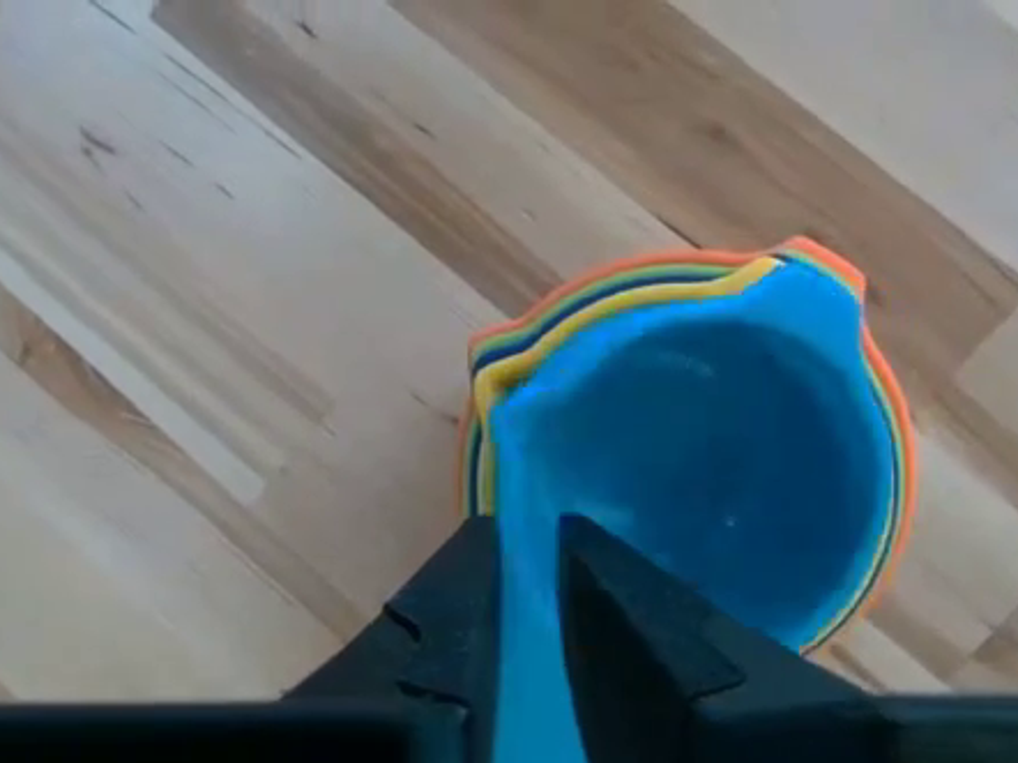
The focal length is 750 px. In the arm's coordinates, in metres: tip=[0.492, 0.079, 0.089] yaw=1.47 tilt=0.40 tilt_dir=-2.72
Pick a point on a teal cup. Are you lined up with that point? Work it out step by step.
Teal cup: at (726, 485)
Going straight down, the gripper lands at: (573, 482)
Offset right in the picture ~ 0.033 m
Offset up in the picture ~ 0.005 m
Picture right, in the arm's axes = (cos(yaw), sin(yaw)) = (cos(1.47), sin(1.47)) = (0.101, 0.995)
Picture up, in the arm's axes = (-sin(yaw), cos(yaw)) = (-0.995, 0.101)
Move = offset right * picture right + offset up * picture up = 0.033 * (0.101, 0.995) + 0.005 * (-0.995, 0.101) = (-0.002, 0.033) m
Target = tip + move = (0.492, 0.079) + (-0.002, 0.033) = (0.490, 0.112) m
Distance to move = sqrt((-0.002)**2 + 0.033**2) = 0.033 m
Lined up (within 0.02 m)? 0.033 >= 0.02, so no
